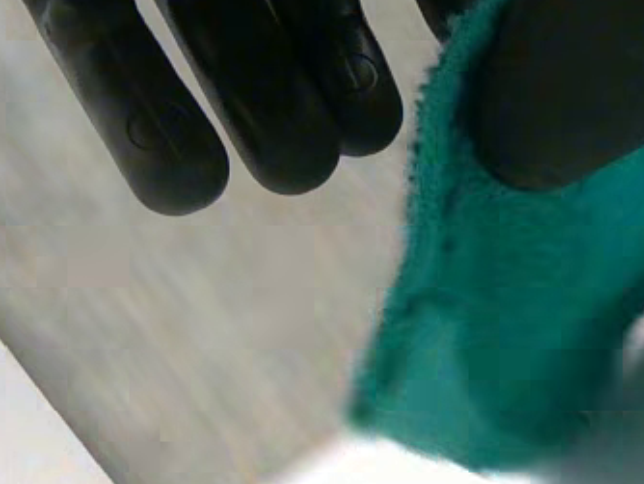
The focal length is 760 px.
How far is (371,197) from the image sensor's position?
0.607 metres

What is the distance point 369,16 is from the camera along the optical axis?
0.583m

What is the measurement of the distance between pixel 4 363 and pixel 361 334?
0.919 feet

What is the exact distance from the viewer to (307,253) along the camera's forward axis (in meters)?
0.615

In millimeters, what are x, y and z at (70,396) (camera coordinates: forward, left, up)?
(639, 204, -125)

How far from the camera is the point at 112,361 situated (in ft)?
2.082

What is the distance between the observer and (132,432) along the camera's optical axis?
644 millimetres

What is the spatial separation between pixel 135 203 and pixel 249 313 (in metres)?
0.126

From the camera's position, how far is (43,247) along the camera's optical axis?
0.621 metres

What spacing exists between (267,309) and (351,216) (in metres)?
0.102

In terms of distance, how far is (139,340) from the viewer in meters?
0.631

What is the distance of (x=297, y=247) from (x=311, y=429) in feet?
0.502

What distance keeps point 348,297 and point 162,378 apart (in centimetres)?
16.5

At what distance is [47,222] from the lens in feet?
2.024

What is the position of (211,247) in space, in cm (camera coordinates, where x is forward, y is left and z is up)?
(61.7, 8.8, -0.4)

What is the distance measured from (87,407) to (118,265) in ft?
0.400

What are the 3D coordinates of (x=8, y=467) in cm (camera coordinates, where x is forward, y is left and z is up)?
(54.7, 21.6, -15.5)

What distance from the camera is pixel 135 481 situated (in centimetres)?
64.8
